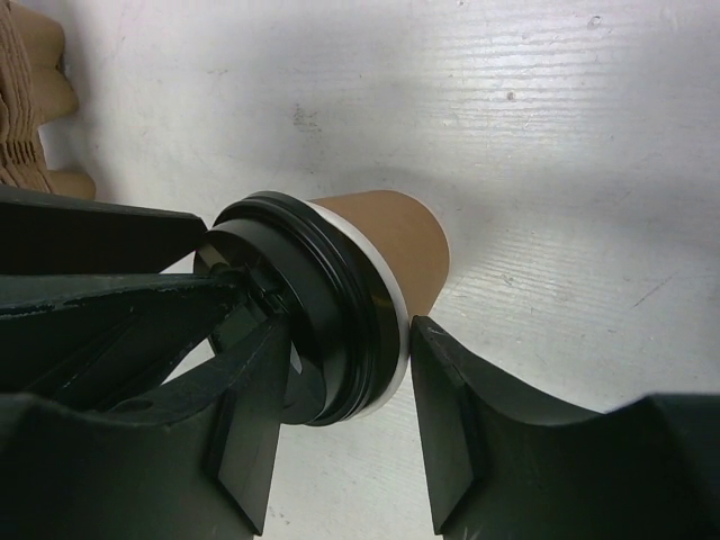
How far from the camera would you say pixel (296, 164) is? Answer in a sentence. Along the camera's viewing axis, pixel (296, 164) is 25.2cm out.
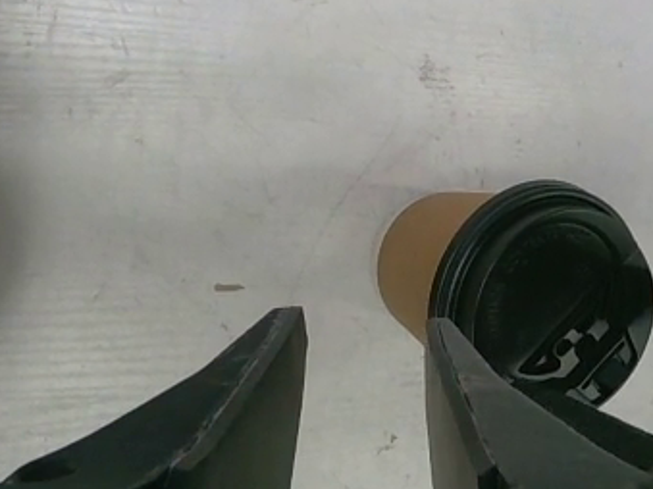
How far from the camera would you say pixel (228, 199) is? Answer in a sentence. Along the camera's viewing axis, pixel (228, 199) is 31.3cm out.
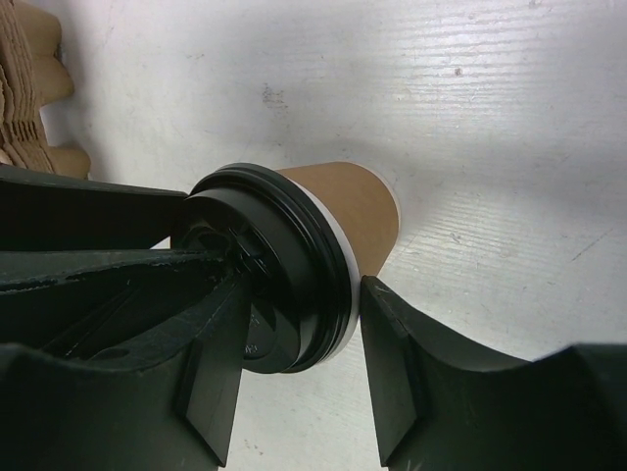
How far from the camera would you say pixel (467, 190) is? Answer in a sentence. Along the camera's viewing axis, pixel (467, 190) is 19.7cm out.
